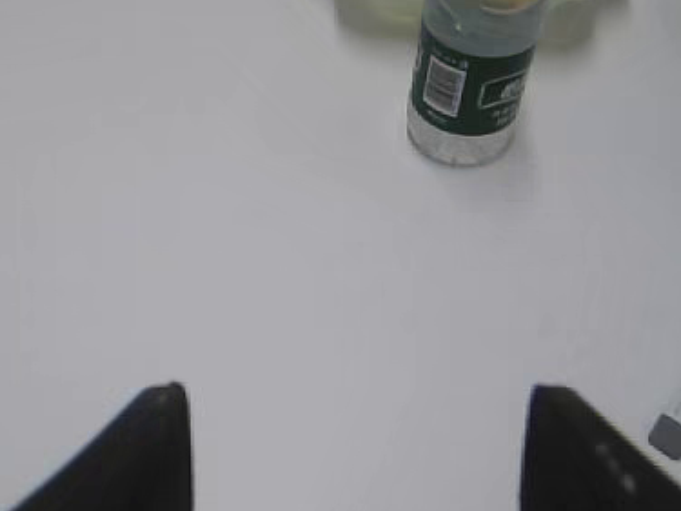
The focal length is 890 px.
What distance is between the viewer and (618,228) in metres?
0.461

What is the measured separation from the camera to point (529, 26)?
0.413 m

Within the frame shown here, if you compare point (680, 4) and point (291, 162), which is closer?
point (291, 162)

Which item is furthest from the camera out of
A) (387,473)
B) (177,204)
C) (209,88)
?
(209,88)

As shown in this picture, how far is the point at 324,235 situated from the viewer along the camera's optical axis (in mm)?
449

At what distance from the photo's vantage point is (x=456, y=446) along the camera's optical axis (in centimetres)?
38.3

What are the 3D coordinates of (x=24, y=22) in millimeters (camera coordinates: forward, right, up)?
(540, -193, 142)

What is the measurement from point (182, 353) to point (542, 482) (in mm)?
310

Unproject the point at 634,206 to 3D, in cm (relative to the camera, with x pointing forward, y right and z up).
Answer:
(47.0, 15.4, 2.6)

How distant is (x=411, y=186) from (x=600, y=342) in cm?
12.5

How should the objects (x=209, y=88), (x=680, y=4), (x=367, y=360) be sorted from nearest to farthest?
1. (x=367, y=360)
2. (x=209, y=88)
3. (x=680, y=4)

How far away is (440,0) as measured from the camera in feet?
1.359

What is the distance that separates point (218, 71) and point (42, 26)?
0.378 feet

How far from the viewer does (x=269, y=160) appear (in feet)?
1.568

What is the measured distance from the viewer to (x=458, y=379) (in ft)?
1.320

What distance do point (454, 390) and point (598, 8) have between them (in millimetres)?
302

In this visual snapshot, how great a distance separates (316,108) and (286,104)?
0.018m

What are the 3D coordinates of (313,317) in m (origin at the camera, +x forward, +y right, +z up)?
(0.419, -0.013, -0.029)

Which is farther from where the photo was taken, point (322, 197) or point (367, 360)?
point (322, 197)

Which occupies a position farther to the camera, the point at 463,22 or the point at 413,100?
the point at 413,100

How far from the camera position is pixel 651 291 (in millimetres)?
437

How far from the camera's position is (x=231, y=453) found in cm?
37.6

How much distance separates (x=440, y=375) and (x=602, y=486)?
313 millimetres
